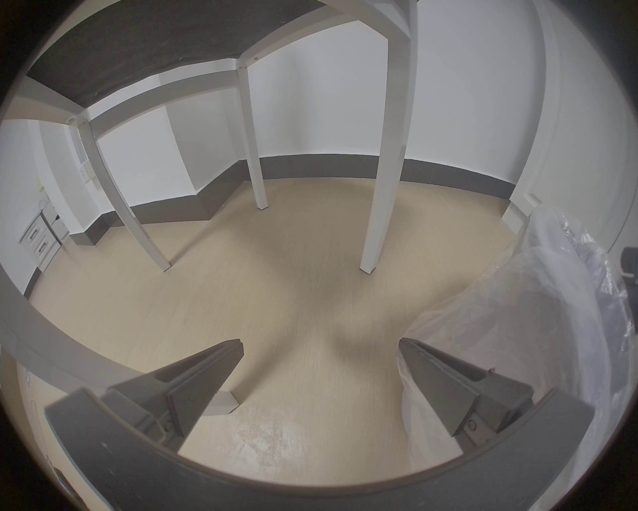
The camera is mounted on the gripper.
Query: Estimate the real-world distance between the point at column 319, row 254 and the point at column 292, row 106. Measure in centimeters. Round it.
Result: Approximately 52 centimetres.
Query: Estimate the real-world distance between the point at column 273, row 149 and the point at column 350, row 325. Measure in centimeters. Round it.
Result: Approximately 65 centimetres.
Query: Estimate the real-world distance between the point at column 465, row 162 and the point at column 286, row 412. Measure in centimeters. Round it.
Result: Approximately 95 centimetres.
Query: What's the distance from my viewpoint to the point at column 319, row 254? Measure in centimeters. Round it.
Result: Approximately 37 centimetres.
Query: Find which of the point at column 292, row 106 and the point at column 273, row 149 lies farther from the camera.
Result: The point at column 273, row 149.
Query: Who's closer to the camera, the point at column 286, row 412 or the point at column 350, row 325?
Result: The point at column 286, row 412.
